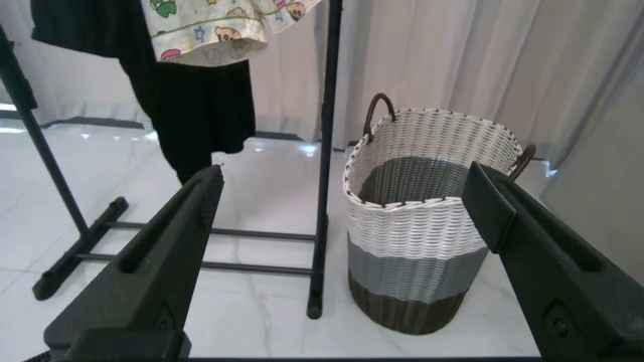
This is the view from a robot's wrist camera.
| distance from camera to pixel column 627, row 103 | 106 centimeters |
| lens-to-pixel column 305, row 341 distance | 79 centimeters |
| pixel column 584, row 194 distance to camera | 116 centimeters |
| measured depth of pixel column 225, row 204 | 121 centimeters |
